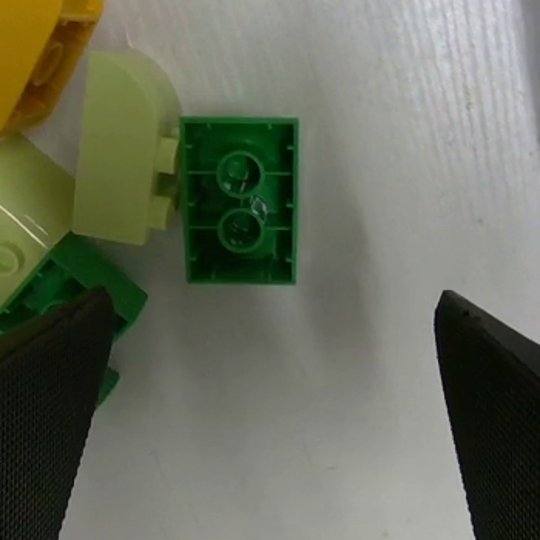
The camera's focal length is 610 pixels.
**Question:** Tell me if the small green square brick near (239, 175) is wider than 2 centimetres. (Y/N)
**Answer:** Y

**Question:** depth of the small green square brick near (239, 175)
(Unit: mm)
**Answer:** Approximately 167 millimetres

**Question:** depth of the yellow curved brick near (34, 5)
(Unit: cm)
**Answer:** Approximately 14.1 centimetres

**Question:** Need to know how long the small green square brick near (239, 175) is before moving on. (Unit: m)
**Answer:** Approximately 0.046 metres

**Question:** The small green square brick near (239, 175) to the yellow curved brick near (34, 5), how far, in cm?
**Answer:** Approximately 6.5 centimetres

